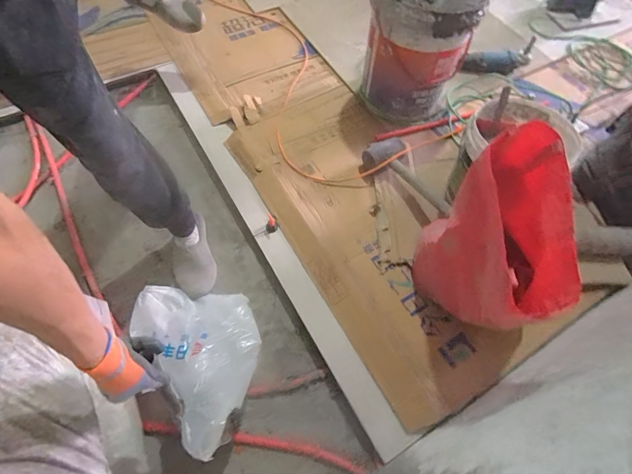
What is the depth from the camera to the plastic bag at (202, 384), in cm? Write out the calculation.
Edges: (146, 285), (222, 445)
Physical size across the view ≈ 39.3 cm
Size in pixels = √((222 − 146)² + (445 − 285)²) = 177 px
Focal length ≈ 350 px
Distance from the camera = focal length × physical size / size in pixels = 350 × 39.3 / 177 = 77.7 cm
